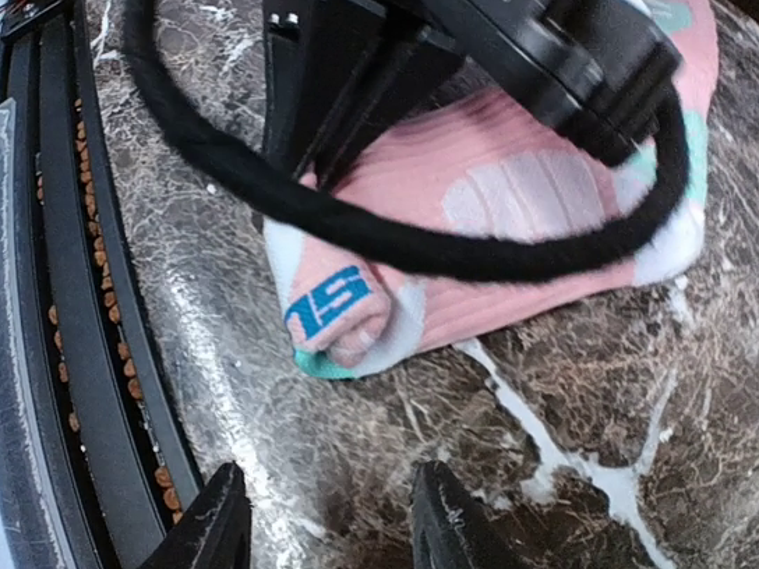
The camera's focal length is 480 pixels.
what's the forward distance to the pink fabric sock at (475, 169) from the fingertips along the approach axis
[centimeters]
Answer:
9.5 centimeters
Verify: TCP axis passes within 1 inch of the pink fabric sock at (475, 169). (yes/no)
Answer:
No
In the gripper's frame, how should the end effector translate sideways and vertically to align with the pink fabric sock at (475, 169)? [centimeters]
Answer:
5.0 centimeters to the right, 4.1 centimeters up
